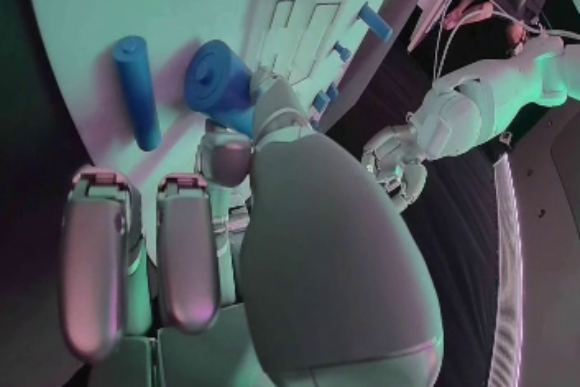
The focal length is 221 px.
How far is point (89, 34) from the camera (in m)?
0.061
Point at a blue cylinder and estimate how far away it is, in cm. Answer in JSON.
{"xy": [136, 88], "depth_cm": 7.9}
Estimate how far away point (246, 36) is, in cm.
13.4
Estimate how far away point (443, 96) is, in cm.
29.0
